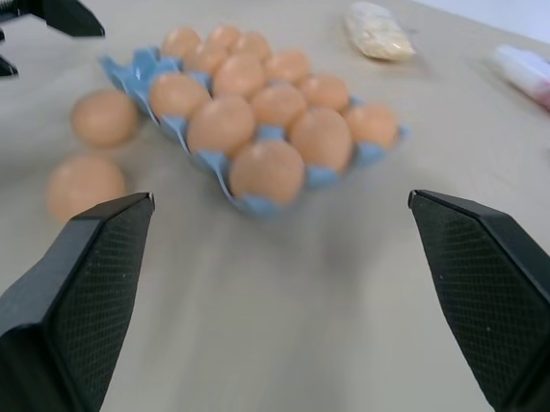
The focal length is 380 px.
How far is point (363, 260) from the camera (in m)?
0.210
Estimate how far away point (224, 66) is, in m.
0.295
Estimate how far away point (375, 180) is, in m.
0.273
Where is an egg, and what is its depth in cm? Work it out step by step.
Pixel: (103, 117)
Opposite edges: (104, 90), (104, 147)
Span in the image = 147 - 90 = 57 px
Actual span ≈ 4.1 cm
Distance from the camera = focal length · actual span / span in the image = 380 · 4.1 / 57 = 27.3 cm
